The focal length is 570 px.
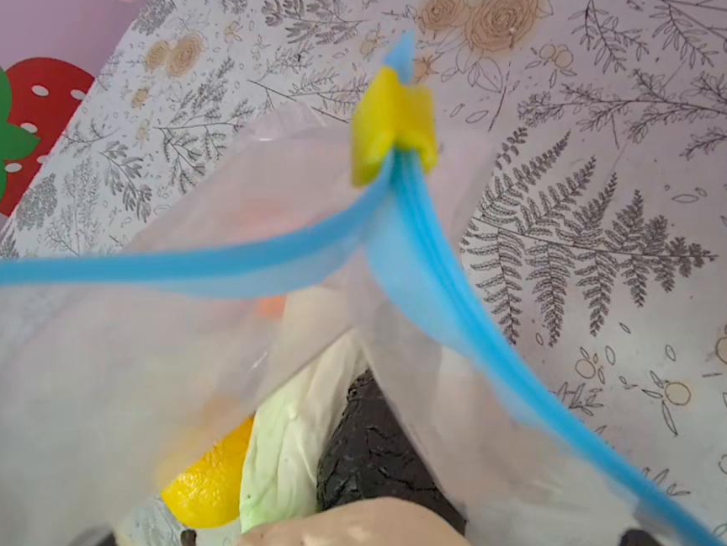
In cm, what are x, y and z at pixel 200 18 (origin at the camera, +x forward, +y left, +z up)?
(47.3, 13.9, 20.3)

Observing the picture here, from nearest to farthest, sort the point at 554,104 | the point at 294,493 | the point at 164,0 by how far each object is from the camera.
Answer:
the point at 294,493
the point at 554,104
the point at 164,0

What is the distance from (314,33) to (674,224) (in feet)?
0.872

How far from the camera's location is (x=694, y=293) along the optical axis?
224 millimetres

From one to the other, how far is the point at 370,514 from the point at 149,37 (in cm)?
48.1

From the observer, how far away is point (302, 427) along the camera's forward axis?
0.219m

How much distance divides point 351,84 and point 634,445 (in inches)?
9.76

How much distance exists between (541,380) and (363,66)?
0.214 meters

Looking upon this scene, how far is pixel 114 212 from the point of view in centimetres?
45.6

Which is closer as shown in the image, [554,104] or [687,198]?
[687,198]

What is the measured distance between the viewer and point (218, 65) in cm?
44.0

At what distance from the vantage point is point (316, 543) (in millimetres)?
156

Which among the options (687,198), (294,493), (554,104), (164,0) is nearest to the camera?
(294,493)

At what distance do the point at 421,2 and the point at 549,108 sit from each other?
11.7cm

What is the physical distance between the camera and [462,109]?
306 millimetres

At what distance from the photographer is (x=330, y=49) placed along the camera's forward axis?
1.234ft

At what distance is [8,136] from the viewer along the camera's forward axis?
0.577m

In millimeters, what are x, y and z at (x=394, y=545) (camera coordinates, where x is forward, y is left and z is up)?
(149, -8, -65)

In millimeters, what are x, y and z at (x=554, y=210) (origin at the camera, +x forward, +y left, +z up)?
(263, -89, 28)

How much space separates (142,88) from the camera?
489 mm

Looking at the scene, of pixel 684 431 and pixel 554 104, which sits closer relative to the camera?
pixel 684 431

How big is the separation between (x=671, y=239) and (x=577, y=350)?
0.188 feet
